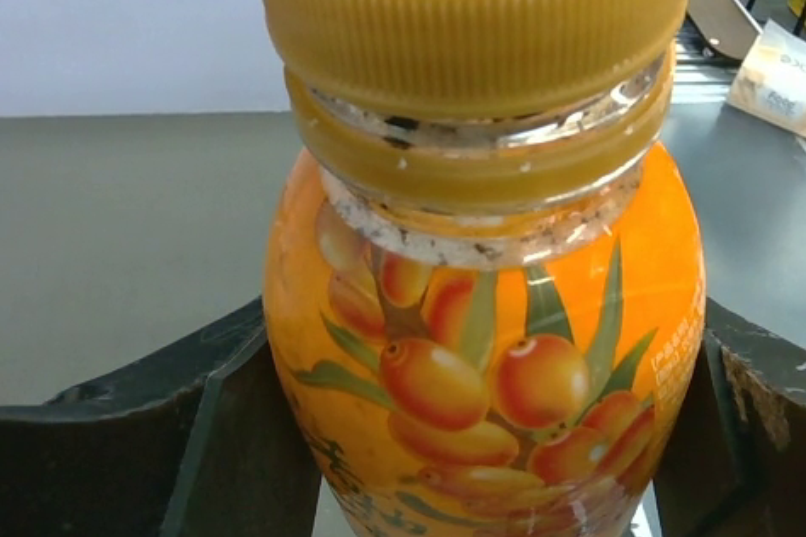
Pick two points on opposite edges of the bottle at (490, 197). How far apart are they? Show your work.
Actual span ~ 5.3 cm
Edges: (279, 204), (685, 192)
Apparent span = sqrt((685 - 279)**2 + (204 - 192)**2) = 406 px
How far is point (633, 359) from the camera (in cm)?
7.7
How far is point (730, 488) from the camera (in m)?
0.081
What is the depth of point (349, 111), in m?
0.059
